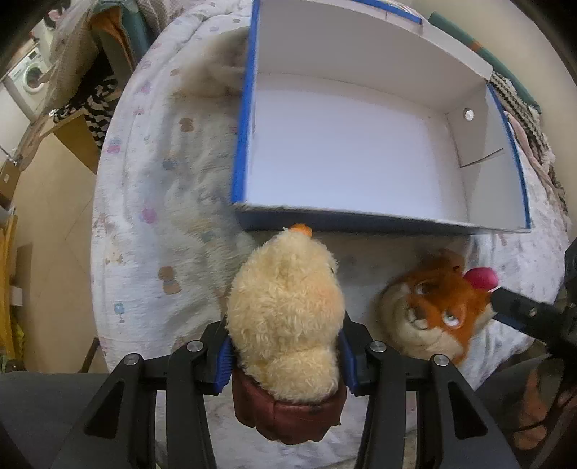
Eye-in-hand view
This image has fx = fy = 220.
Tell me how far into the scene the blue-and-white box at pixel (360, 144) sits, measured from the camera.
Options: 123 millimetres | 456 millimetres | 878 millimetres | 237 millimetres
237 millimetres
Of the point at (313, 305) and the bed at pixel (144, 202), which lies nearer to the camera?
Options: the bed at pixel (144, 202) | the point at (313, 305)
the point at (313, 305)
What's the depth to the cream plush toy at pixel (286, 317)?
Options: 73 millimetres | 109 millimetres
73 millimetres
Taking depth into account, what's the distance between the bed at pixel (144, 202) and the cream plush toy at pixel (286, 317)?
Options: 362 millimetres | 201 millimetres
201 millimetres
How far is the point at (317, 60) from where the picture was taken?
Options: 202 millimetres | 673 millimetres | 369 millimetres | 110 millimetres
202 millimetres
